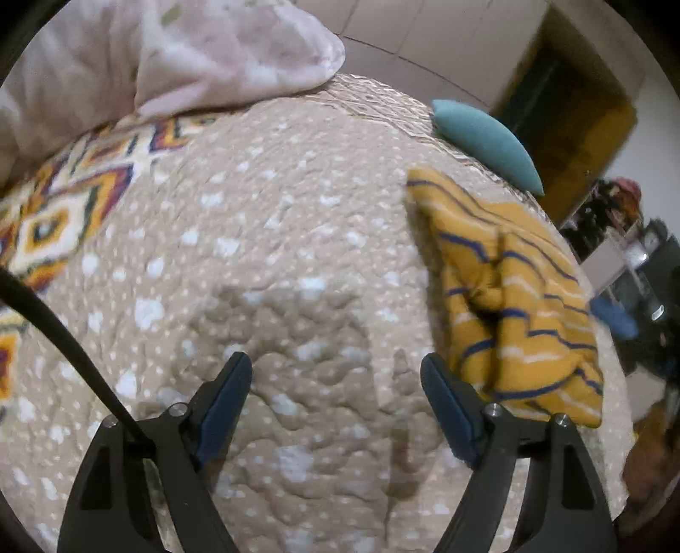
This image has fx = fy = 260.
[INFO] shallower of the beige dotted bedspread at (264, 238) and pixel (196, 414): Pixel (196, 414)
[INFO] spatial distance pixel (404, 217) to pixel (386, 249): 64 mm
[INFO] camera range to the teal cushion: 597 mm
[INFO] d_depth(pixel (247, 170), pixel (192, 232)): 60 mm
